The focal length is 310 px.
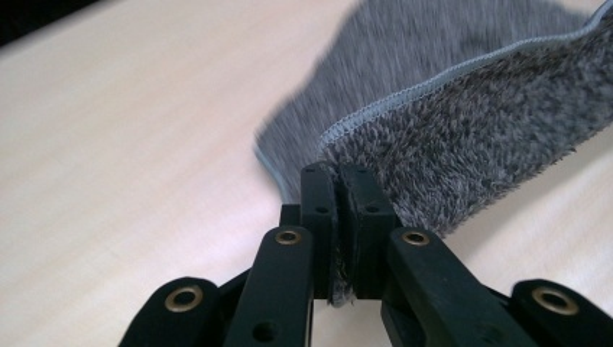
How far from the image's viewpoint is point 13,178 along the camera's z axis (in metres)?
0.231

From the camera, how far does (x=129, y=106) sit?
0.836 ft

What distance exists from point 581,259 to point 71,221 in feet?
0.944

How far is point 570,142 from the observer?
0.166 meters

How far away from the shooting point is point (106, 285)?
176mm

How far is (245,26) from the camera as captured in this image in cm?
29.0

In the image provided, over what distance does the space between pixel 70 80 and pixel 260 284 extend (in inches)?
12.91

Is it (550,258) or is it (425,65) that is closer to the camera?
(550,258)

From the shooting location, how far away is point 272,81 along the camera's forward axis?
24.4 cm

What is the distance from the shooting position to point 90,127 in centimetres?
24.9

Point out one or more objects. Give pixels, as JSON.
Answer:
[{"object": "stitched pale hem", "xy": [405, 91]}]

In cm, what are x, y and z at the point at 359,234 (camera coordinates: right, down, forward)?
(1.3, 1.5, 7.9)

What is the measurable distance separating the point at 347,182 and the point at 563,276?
0.406ft

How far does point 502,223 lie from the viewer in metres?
0.160

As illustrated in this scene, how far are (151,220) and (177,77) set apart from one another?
0.435 feet

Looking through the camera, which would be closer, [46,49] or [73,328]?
[73,328]

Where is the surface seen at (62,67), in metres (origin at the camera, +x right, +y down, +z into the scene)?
(-0.236, -0.103, 0.301)

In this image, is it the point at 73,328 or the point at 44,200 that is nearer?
the point at 73,328
